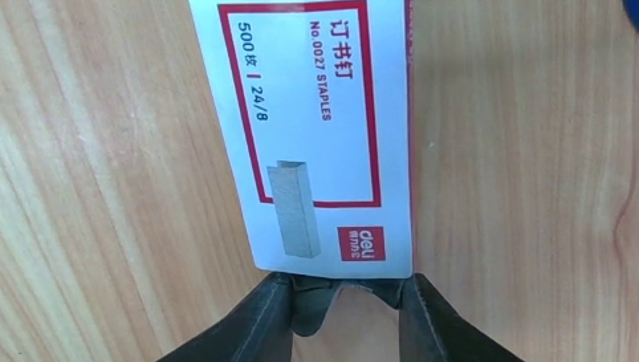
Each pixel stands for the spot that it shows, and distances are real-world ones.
[request] how far between the spot at 27,173 and the spot at 77,112
[reply] That's roughly 20 millimetres.
[request] Tell me the distance from the viewpoint to the spot at 194,280.
[reply] Around 148 millimetres.
[request] Depth estimate for the spot at 568,336, please.
[reply] The spot at 568,336 sits about 166 millimetres away.
[request] Tell me the distance between the camera and the spot at 27,173.
[reply] The camera is 135 millimetres from the spot at 27,173.
[request] Give the 3D distance separating the spot at 568,336 and the spot at 488,208.
[reply] Roughly 52 millimetres in a straight line.
